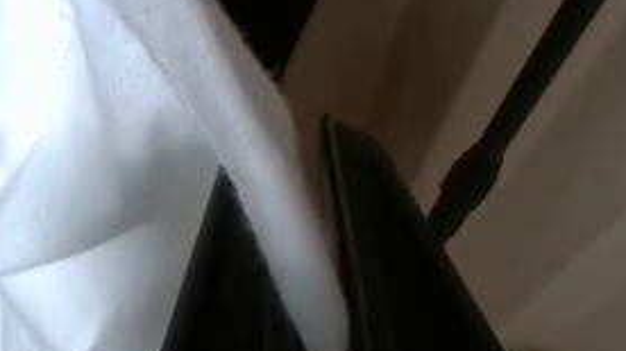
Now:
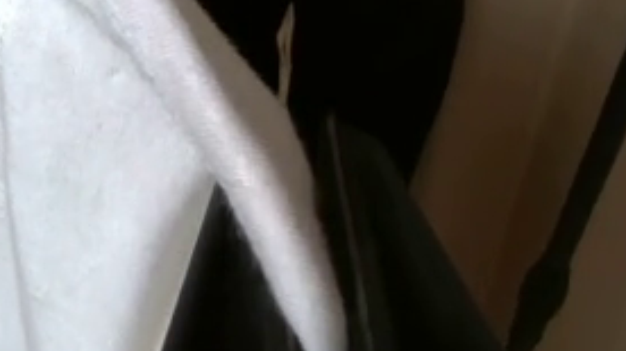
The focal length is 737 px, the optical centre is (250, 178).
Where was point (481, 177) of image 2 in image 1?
[340, 51]
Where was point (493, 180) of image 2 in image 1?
[352, 53]
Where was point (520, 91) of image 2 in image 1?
out of view
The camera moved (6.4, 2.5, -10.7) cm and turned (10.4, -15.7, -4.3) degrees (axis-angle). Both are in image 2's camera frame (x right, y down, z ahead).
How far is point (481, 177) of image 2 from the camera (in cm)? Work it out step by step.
In image 1: (340, 51)
Lens distortion: small
Corrected for the turn = (340, 51) rotated by (-10.4, 15.7, 4.3) degrees = (560, 198)
Parallax in x = 560 - 481 = 79 px
Pixels from centre = 560 - 250 = 310 px
Depth = (focal length * move right - pixels from centre * move ahead) / parallax = (737 * 6.4 - 310 * (-10.7)) / 79 = (4716.8 - (-3317)) / 79 = 8033.8 / 79 = 101.7 cm
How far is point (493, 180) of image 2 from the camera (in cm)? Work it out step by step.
In image 1: (352, 53)
Lens distortion: small
Corrected for the turn = (352, 53) rotated by (-10.4, 15.7, 4.3) degrees = (574, 201)
Parallax in x = 574 - 493 = 81 px
Pixels from centre = 574 - 250 = 324 px
Depth = (focal length * move right - pixels from centre * move ahead) / parallax = (737 * 6.4 - 324 * (-10.7)) / 81 = (4716.8 - (-3466.8)) / 81 = 8183.6 / 81 = 101.0 cm
